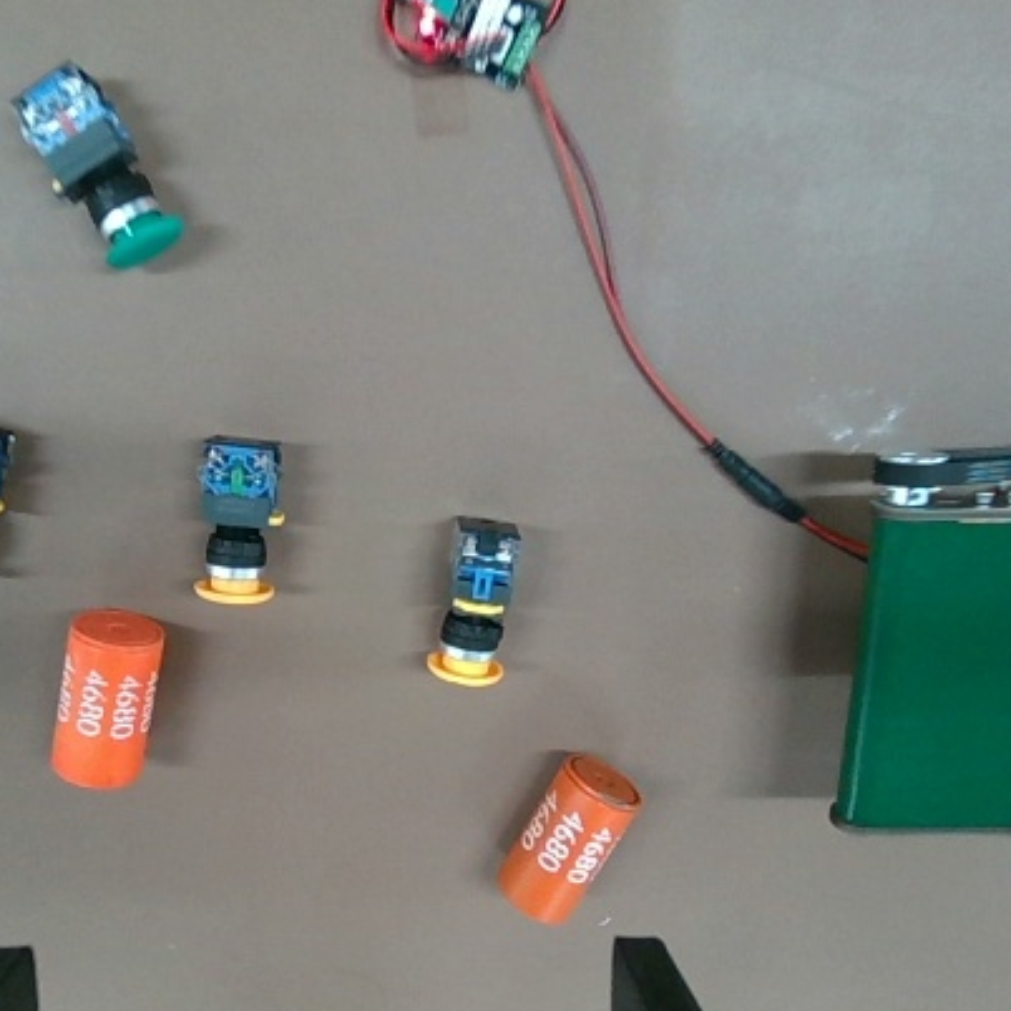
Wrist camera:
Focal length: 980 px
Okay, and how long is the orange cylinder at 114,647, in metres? About 0.090 metres
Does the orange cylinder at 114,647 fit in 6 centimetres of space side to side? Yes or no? Yes
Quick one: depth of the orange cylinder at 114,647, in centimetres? About 46.9 centimetres
